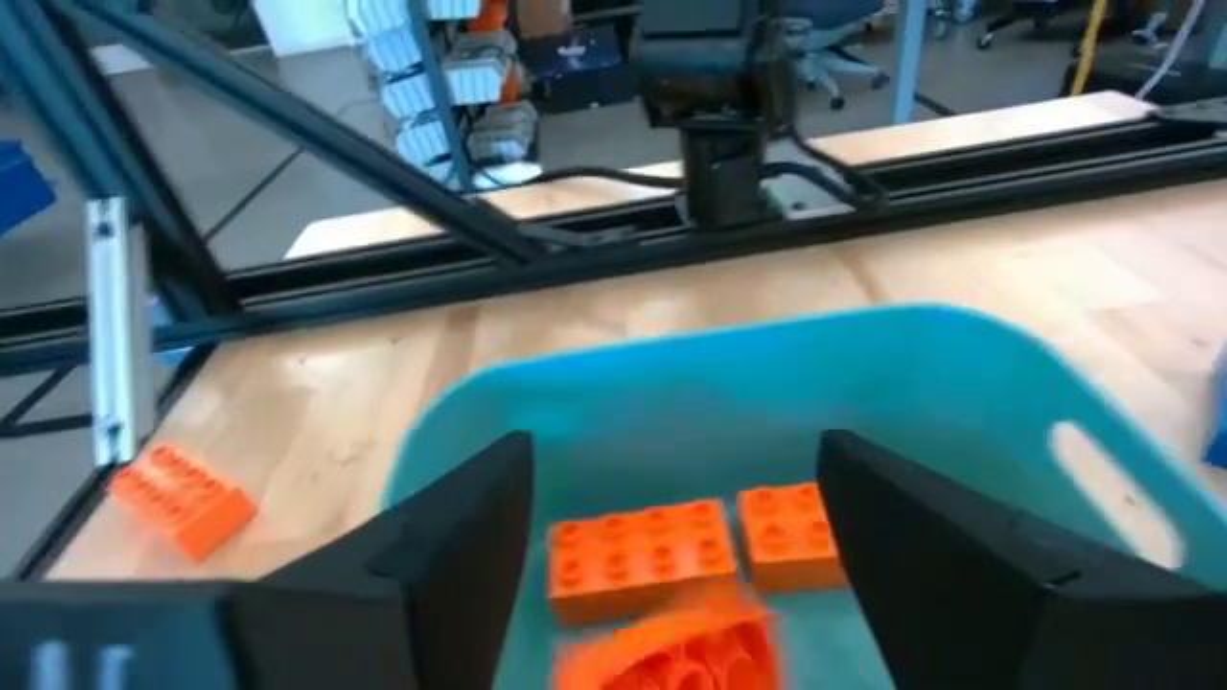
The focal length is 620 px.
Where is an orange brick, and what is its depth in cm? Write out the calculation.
Location: (627, 556)
Edge pixels: (549, 577), (731, 546)
Size in the image = sqrt((731 - 549)^2 + (577 - 546)^2) = 185 px
Real size ≈ 6.1 cm
Distance = focal length * real size / size in the image = 620 * 6.1 / 185 = 20.4 cm
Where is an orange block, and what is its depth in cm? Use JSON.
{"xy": [194, 506], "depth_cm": 26.6}
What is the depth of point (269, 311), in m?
0.407
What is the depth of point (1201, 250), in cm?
33.6
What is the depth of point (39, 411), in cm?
39.9
